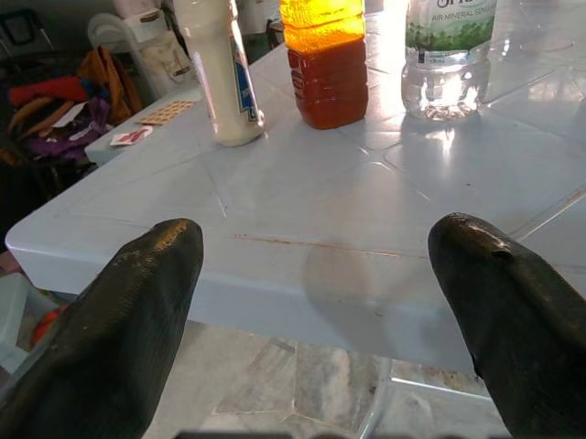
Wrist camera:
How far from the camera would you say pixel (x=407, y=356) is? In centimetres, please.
15.6
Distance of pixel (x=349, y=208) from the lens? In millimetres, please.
211
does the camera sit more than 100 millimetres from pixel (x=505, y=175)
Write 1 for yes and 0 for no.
1
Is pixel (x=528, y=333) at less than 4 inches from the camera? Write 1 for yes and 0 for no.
1
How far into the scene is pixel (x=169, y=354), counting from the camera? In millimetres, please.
79
